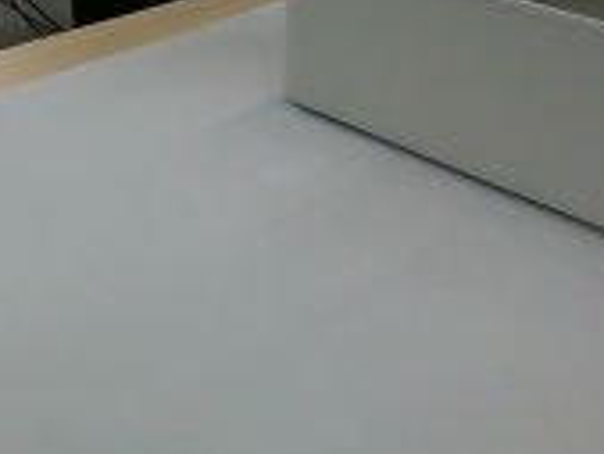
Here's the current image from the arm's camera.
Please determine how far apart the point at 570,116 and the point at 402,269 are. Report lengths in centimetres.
around 10.4cm
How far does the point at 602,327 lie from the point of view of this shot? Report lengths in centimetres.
around 32.7cm
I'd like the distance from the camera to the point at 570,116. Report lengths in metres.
around 0.365m
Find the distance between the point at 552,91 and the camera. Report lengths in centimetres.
around 36.5cm
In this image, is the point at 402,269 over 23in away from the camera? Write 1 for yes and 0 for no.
0
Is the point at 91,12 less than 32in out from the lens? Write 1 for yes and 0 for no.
0
